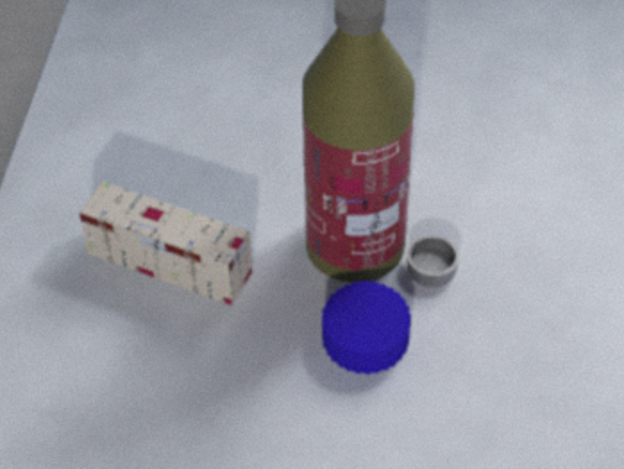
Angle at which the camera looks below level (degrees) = 50
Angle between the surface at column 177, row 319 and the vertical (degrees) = 90
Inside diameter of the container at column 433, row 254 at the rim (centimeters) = 3.1
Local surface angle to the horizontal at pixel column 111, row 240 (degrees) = 90
